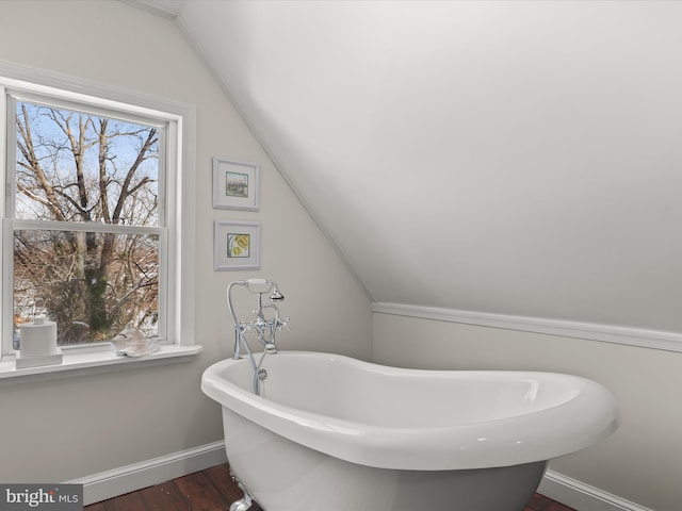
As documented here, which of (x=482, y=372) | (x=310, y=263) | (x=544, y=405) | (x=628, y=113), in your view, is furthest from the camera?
(x=310, y=263)

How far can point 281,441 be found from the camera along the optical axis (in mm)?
1540

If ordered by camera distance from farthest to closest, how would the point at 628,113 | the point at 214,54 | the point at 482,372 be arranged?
1. the point at 214,54
2. the point at 482,372
3. the point at 628,113

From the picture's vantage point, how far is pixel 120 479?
6.83 feet

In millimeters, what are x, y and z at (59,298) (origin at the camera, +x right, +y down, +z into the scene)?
(-1306, 200, 2057)

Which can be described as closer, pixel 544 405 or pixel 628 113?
pixel 628 113

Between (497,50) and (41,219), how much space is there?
202 centimetres

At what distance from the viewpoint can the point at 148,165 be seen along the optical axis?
2332 millimetres

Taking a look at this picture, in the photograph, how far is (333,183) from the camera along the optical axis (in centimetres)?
248

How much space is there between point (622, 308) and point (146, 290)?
7.39 feet

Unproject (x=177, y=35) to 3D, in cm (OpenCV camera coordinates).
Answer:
(-85, -114, 231)

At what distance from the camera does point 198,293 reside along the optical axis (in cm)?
235

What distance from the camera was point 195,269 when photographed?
2336 mm

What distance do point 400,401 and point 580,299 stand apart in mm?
952

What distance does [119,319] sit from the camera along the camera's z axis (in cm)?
224

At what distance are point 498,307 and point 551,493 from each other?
36.2 inches

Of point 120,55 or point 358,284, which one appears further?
point 358,284

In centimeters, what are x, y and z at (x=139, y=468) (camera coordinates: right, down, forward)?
(-97, 103, 214)

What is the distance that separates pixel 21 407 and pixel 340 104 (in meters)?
1.88

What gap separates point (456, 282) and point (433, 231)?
1.21 ft

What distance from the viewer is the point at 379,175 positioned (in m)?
2.20

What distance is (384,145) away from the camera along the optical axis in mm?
2035

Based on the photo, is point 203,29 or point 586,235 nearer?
point 586,235
